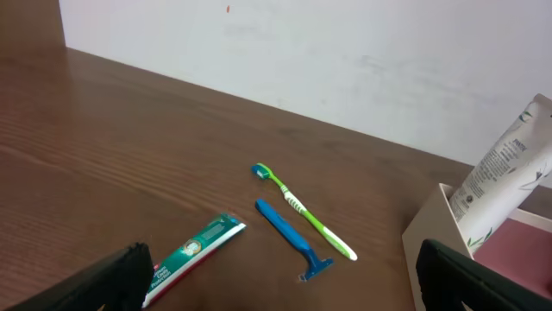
**Question:** Scanning the photo from the right edge inward, does the white Pantene tube near (514, 167) show up earlier than the long blue handle?
**Answer:** yes

**Question:** If the white Pantene tube near (514, 167) were dragged vertically to the bottom of the photo, would the bottom-left quarter contain it?
**Answer:** no

